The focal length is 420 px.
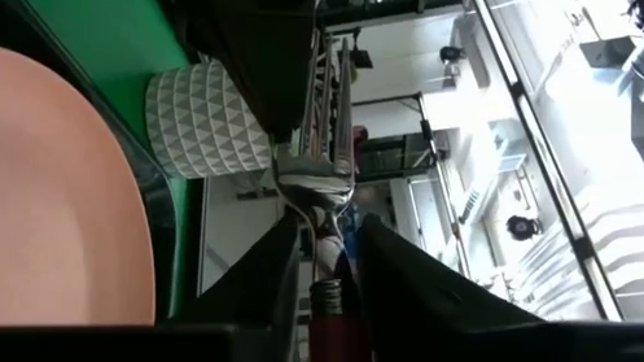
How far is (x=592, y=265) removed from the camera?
3.00m

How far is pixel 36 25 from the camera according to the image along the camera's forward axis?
0.24 m

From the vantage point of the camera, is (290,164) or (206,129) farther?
(206,129)

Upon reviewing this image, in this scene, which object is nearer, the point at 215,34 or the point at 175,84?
the point at 215,34

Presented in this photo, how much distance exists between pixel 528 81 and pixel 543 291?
178.2 cm

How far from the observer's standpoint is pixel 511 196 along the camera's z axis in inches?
160.81

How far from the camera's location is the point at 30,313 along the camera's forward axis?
0.779 feet

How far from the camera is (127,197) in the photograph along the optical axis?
12.66 inches

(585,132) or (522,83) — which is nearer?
(585,132)

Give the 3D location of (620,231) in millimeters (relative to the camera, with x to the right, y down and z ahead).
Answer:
(1913, 324, 2795)

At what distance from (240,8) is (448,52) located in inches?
199.80

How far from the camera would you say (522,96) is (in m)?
3.49

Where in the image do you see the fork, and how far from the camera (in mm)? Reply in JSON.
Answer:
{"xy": [322, 197], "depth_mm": 114}

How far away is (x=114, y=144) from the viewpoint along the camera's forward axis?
0.30 m

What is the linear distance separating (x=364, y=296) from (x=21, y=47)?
10.57 inches

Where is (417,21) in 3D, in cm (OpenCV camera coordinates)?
(108.4, -181.5, 477.2)

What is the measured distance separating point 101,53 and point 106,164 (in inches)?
4.55

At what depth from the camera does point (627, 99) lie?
7.949ft
